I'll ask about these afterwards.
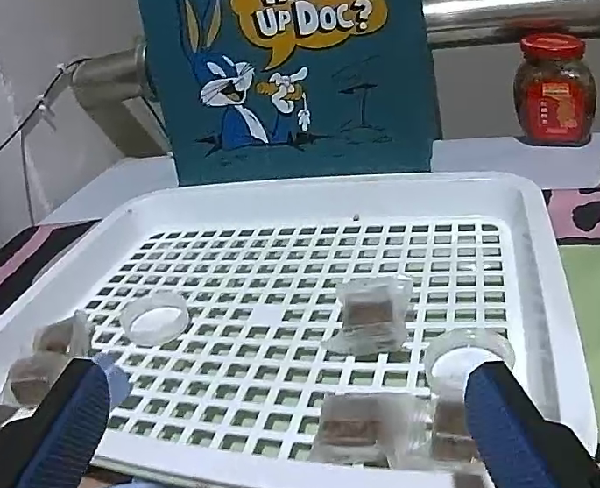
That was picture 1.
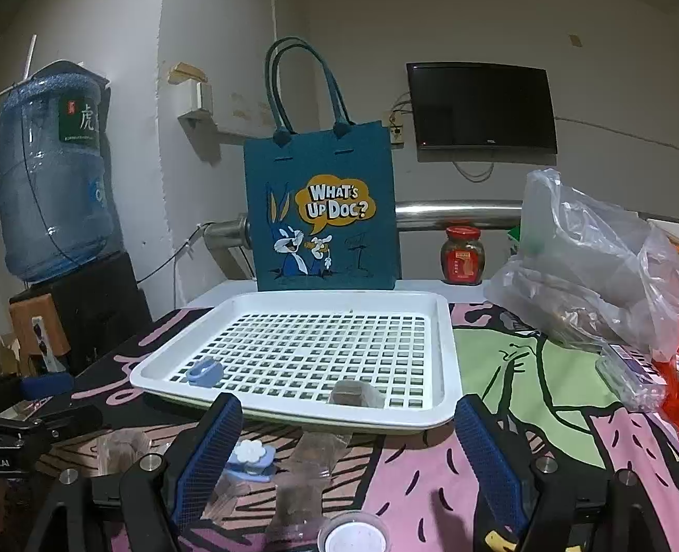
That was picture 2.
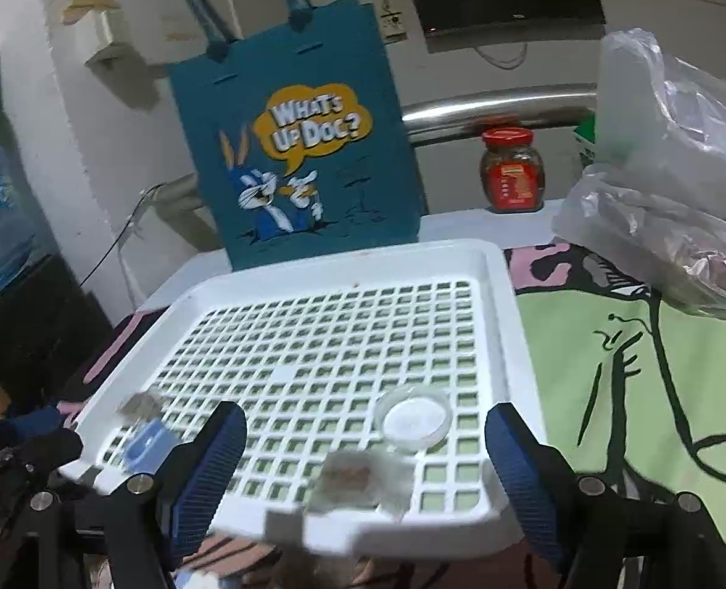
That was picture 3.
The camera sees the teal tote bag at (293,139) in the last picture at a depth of 16.4 inches.
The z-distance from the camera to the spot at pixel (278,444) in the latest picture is 8.0 inches.
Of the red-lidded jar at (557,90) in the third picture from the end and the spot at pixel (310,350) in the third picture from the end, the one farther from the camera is the red-lidded jar at (557,90) in the third picture from the end.
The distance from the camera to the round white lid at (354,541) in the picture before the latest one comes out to 5.3 inches.
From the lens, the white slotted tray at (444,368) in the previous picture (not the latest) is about 9.7 inches away.
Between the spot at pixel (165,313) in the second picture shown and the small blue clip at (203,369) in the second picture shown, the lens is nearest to the small blue clip at (203,369) in the second picture shown.
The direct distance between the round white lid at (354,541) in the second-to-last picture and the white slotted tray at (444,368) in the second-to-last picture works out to 6.1 inches.
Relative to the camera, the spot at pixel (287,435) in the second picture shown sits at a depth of 9.2 inches.
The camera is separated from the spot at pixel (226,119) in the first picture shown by 20.2 inches.
